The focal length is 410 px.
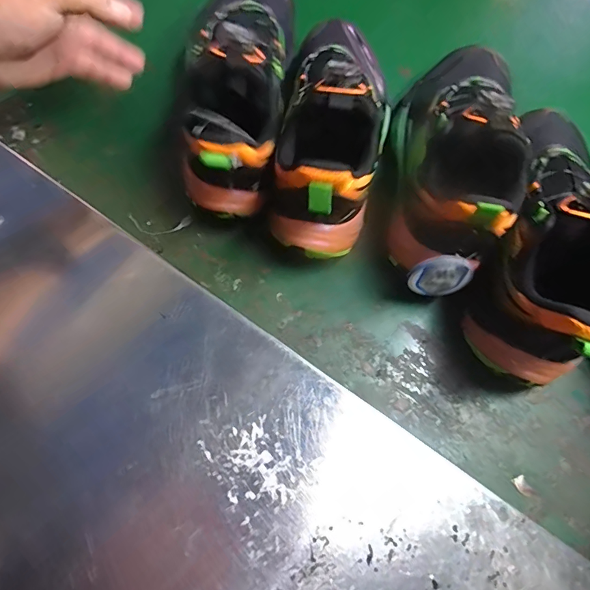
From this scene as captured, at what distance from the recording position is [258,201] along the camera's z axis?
0.371 meters

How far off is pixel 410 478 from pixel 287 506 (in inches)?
3.52

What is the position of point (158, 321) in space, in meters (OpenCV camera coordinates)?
(-0.110, 0.022, 0.330)

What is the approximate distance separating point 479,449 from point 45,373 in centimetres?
34.5

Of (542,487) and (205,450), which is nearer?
(205,450)

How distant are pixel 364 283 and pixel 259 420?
160 mm

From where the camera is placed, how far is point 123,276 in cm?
33.8

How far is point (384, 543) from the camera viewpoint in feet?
0.911

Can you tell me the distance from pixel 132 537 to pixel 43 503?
0.066 m

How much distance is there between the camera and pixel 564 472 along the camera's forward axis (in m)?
0.326

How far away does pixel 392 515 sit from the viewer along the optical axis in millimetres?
284

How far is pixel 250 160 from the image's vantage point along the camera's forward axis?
0.997 feet

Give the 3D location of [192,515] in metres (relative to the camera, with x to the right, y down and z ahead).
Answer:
(-0.069, 0.150, 0.279)

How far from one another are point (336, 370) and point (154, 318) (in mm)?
156

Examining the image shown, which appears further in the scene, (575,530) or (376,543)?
(575,530)

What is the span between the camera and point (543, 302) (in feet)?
0.870

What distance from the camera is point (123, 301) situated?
0.333 meters

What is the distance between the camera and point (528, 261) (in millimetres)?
286

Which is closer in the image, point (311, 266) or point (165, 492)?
point (165, 492)

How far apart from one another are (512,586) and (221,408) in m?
0.229

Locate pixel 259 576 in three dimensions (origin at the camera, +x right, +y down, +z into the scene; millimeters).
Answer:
(-23, 184, 268)
